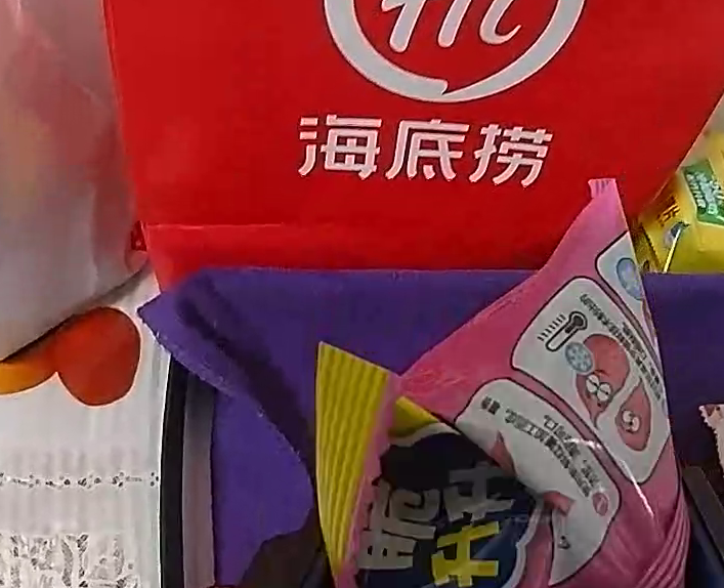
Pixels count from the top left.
**Which one is closer to the lens, the spot at pixel (x=567, y=557) or the spot at pixel (x=64, y=209), in this image?**
It's the spot at pixel (x=567, y=557).

**Which one is more distant from the lens: the spot at pixel (x=0, y=179) or the spot at pixel (x=133, y=240)?**
The spot at pixel (x=133, y=240) is the farther one.

**Please tell me the depth of the spot at pixel (x=271, y=584) as seen from the camera.**
83 mm.

**Judging from the image, how far is the spot at pixel (x=638, y=391) from the spot at pixel (x=64, y=209)?**
About 233 mm apart.

**Is the camera closer to the spot at pixel (x=638, y=391) than to the spot at pixel (x=293, y=187)? (yes/no)**
Yes

**how far is the spot at pixel (x=567, y=557) from the spot at pixel (x=133, y=240) in real life**
They're about 263 mm apart.

